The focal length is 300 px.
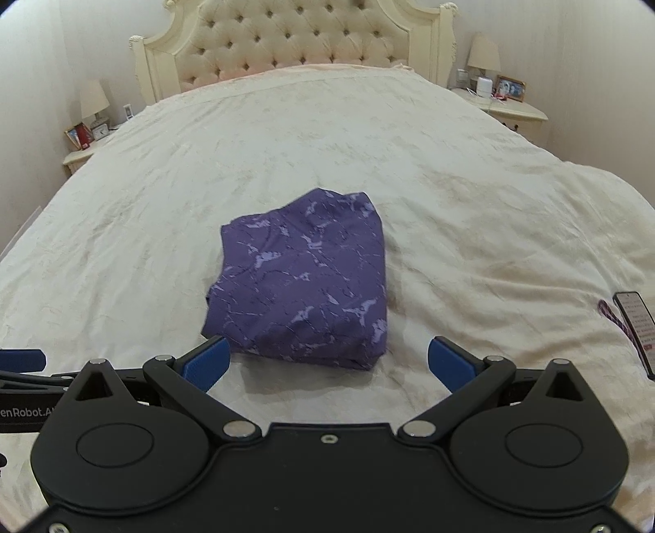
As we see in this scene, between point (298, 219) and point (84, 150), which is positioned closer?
point (298, 219)

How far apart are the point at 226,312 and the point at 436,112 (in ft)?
2.992

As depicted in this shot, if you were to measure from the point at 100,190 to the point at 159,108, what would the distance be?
68.9 centimetres

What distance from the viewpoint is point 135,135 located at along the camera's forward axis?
37.06 inches

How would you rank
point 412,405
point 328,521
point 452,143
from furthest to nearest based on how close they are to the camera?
point 452,143 > point 412,405 > point 328,521

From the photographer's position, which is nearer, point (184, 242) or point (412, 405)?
point (412, 405)

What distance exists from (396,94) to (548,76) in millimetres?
1232

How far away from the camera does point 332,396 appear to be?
0.284 metres

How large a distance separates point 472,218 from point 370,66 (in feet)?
4.046

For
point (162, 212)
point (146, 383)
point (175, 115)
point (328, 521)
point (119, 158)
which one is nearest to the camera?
point (328, 521)

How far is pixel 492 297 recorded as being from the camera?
13.65 inches

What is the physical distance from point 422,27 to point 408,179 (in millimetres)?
1224

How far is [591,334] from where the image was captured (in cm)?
26.5

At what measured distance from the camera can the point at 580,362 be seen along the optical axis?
0.828 ft

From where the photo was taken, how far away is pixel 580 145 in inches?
50.14

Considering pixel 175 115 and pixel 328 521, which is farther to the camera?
pixel 175 115

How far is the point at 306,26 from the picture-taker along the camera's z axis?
1097 mm

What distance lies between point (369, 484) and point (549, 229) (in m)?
0.483

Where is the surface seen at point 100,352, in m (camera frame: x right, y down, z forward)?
(-0.319, 0.107, 0.322)

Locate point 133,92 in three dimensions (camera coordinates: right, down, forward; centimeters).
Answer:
(-114.1, -104.3, 124.9)

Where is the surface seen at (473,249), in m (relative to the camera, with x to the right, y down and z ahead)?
(0.205, -0.037, 0.410)

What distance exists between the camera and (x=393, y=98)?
0.947m

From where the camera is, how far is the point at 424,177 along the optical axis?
563 mm
